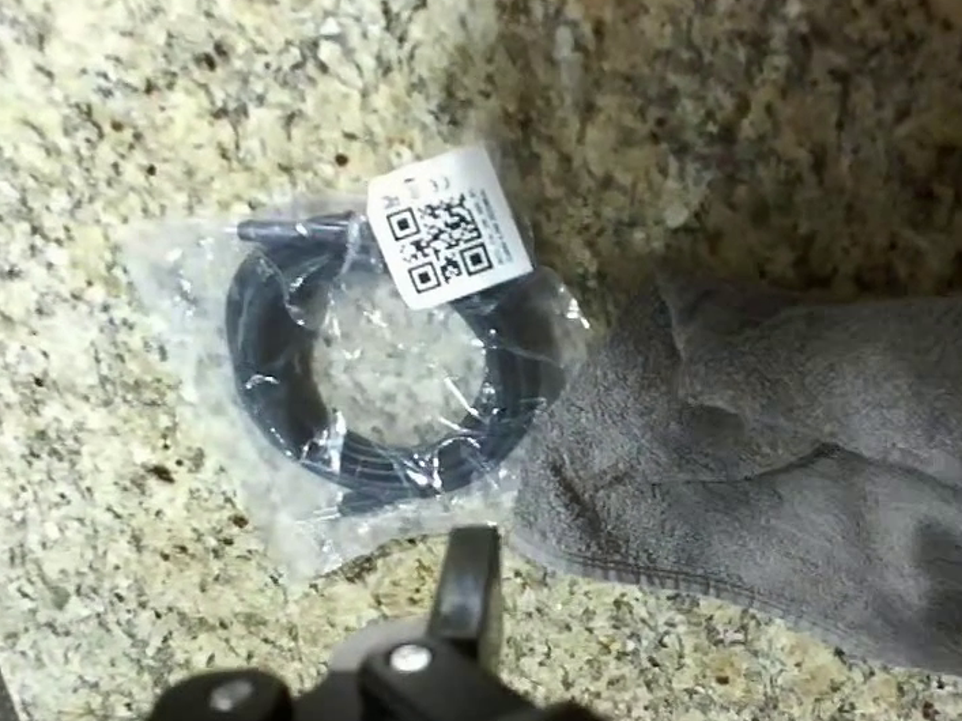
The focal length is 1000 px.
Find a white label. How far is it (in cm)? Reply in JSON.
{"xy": [451, 229], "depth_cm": 36.5}
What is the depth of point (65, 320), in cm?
44.5
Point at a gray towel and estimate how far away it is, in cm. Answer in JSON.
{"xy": [940, 400], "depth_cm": 29.5}
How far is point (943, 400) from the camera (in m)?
0.295
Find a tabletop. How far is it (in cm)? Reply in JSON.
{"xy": [55, 319], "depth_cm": 44.5}
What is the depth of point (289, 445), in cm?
42.4
